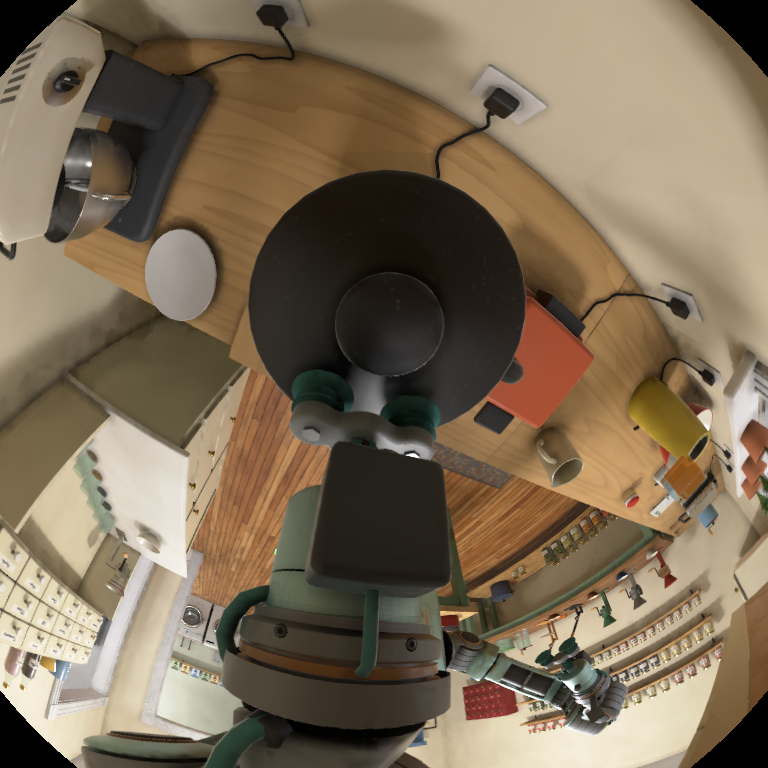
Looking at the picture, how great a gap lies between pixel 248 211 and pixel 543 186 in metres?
0.52

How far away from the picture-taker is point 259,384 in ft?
5.16

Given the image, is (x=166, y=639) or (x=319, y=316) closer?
(x=319, y=316)

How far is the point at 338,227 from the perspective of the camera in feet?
0.39

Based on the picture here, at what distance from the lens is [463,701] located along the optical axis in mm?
2017

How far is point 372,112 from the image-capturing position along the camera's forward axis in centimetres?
33.6

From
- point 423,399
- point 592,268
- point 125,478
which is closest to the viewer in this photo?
point 423,399

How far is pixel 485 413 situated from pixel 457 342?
393 millimetres

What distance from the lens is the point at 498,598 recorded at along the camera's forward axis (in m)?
2.39

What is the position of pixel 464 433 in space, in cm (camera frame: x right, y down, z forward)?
(18.1, 11.1, 64.3)

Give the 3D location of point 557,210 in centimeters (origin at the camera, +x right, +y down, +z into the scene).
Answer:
(31.6, -31.6, 41.0)

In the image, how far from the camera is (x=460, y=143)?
363 mm

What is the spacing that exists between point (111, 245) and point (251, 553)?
3.08m

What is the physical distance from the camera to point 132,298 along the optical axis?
2.808 ft

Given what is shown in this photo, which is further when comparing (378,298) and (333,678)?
(378,298)

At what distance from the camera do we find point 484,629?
2506 mm

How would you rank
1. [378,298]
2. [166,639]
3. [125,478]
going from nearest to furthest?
1. [378,298]
2. [125,478]
3. [166,639]

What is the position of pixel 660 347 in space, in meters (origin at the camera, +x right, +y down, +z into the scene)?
(0.733, -0.097, 0.538)

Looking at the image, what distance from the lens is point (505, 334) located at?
0.15 meters

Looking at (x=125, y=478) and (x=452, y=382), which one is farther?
(x=125, y=478)

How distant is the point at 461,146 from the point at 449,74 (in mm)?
141

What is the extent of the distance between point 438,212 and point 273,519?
2587 millimetres

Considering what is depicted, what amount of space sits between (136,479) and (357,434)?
1150 millimetres
